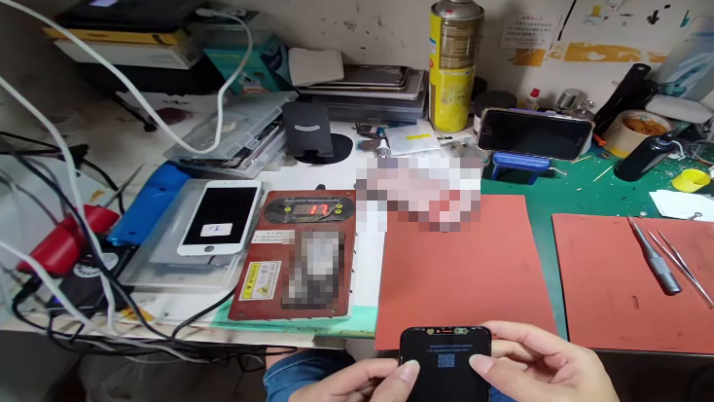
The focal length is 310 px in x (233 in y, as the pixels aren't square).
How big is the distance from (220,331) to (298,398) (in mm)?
228

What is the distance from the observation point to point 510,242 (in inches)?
13.64

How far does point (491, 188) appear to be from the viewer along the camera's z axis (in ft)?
1.35

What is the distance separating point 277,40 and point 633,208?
0.61 m

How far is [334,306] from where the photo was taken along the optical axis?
296 millimetres

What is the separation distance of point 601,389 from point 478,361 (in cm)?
8.4

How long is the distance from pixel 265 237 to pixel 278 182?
0.14 metres

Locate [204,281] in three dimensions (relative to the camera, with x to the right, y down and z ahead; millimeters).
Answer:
(-166, 123, 401)

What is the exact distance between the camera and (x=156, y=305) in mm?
392

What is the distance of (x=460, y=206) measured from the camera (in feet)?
1.30

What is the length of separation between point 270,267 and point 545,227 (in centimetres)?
32.9

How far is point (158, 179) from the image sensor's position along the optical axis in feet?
1.56

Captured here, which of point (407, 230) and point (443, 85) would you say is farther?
point (443, 85)

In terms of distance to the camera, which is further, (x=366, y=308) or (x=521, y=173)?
(x=521, y=173)

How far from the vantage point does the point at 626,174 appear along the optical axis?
1.270ft

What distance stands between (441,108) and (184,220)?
39.4cm

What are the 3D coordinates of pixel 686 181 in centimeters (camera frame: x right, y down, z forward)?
(47.5, -4.7, 35.2)

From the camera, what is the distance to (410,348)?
0.699 ft

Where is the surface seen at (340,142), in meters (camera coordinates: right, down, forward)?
(-0.019, -0.122, 0.544)

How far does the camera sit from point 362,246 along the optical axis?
396mm

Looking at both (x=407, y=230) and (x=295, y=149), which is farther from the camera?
(x=295, y=149)
